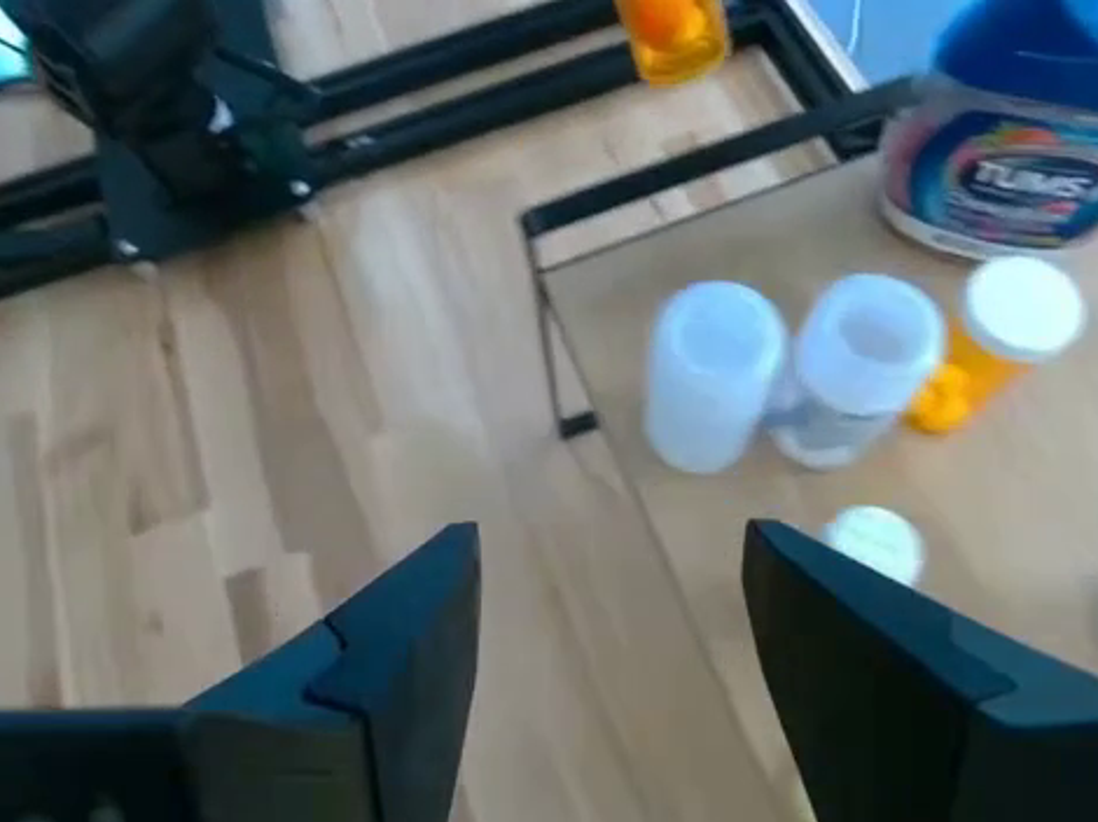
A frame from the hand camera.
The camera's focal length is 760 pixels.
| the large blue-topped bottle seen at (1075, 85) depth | 18.5 centimeters |
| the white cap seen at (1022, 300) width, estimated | 2.8 centimeters |
